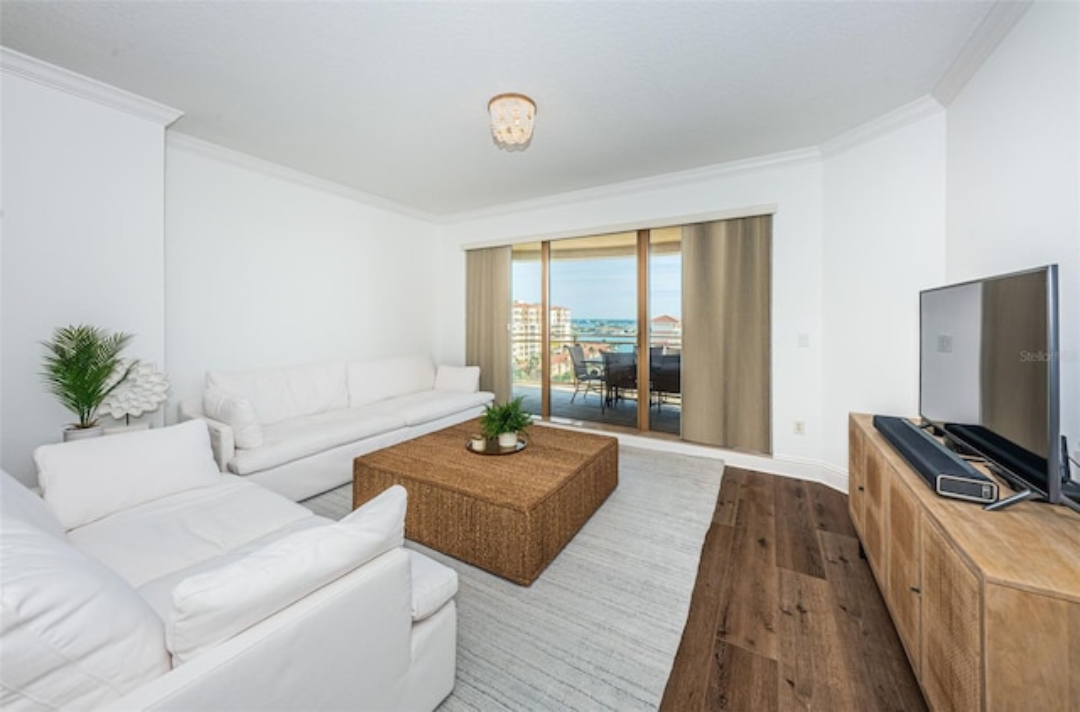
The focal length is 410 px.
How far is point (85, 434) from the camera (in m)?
2.26
